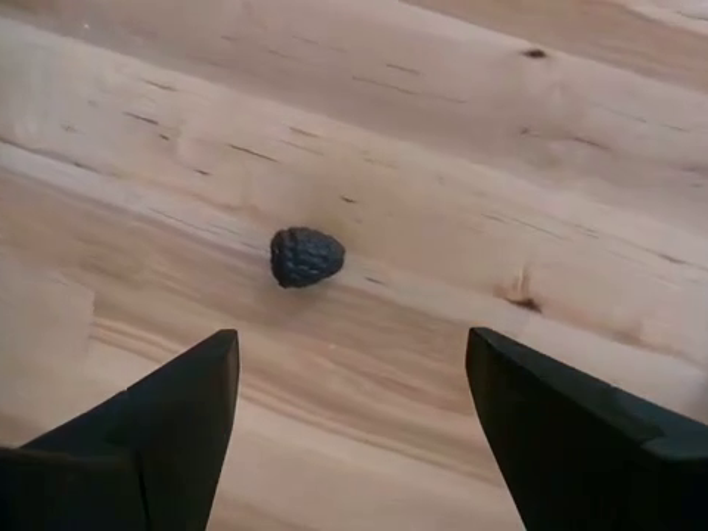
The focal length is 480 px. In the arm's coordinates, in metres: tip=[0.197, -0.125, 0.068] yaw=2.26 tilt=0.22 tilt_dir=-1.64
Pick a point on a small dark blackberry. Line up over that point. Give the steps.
Small dark blackberry: pixel (309, 252)
Spot straight below the gripper: (372, 271)
Offset right in the image ≈ -0.022 m
Offset up in the image ≈ 0.009 m
Image right, in the arm's axes = (cos(yaw), sin(yaw)) = (cos(2.26), sin(2.26)) = (-0.636, 0.772)
Image up, in the arm's axes = (-sin(yaw), cos(yaw)) = (-0.772, -0.636)
Move = offset right × image right + offset up × image up = -0.022 × (-0.636, 0.772) + 0.009 × (-0.772, -0.636) = (0.007, -0.023) m
Goal = tip + move = (0.197, -0.125) + (0.007, -0.023) = (0.204, -0.148) m
Distance to move = √(0.007² + (-0.023)²) = 0.024 m
Lined up already (within 0.02 m)? 0.024 ≥ 0.02, so no
